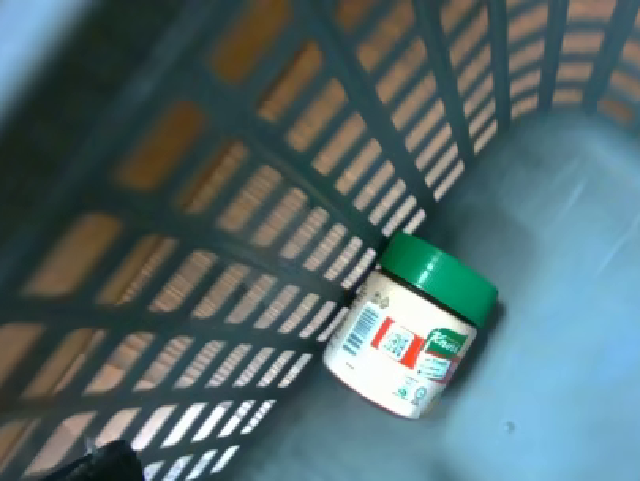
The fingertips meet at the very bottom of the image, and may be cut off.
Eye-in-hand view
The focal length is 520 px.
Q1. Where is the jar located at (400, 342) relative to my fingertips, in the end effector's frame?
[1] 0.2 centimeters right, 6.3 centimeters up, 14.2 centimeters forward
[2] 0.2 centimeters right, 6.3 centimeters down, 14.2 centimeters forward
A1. [2] 0.2 centimeters right, 6.3 centimeters down, 14.2 centimeters forward

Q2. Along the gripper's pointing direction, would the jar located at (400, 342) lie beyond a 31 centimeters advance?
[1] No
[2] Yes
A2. [1] No

